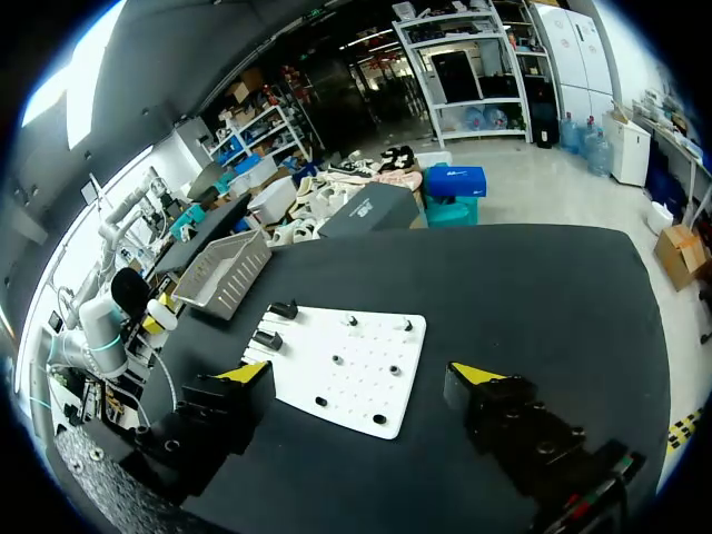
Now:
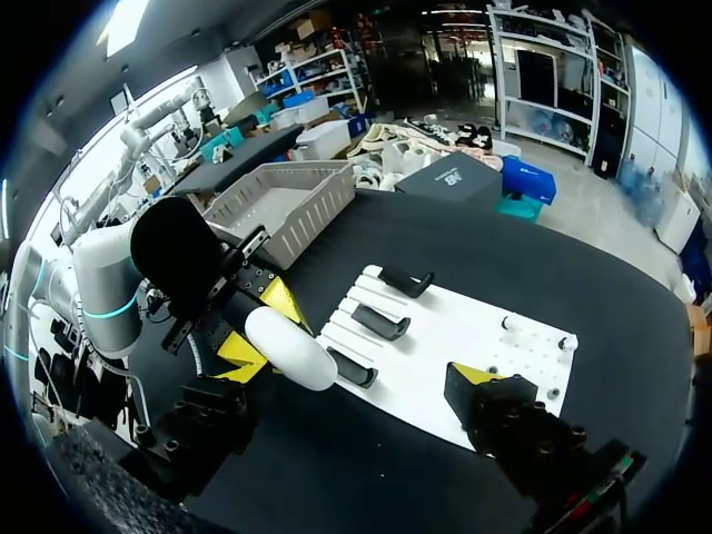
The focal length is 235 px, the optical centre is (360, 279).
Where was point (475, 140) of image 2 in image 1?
[396, 163]
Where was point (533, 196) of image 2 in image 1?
[465, 194]
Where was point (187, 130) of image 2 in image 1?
[154, 214]
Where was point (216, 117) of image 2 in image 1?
[174, 201]
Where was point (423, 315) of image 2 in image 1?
[298, 329]
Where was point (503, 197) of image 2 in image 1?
[437, 205]
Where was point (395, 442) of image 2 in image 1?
[284, 419]
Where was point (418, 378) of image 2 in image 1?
[293, 372]
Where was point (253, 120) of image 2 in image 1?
[213, 191]
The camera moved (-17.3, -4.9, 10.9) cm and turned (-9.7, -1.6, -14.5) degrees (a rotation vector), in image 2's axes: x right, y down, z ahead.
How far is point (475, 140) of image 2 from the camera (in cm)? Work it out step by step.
In image 1: (396, 163)
Lens distortion: too large to triangulate
Depth: about 92.0 cm
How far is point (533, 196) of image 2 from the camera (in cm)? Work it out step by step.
In image 1: (465, 194)
Lens distortion: too large to triangulate
Depth: about 93.1 cm
